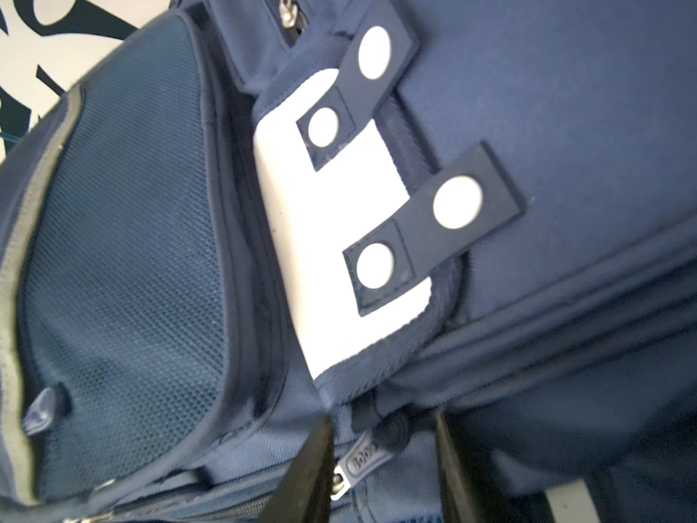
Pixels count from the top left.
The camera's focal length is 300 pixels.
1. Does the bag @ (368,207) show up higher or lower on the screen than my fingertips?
higher
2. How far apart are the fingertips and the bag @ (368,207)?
0.067 m
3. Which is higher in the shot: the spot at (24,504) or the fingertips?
the fingertips
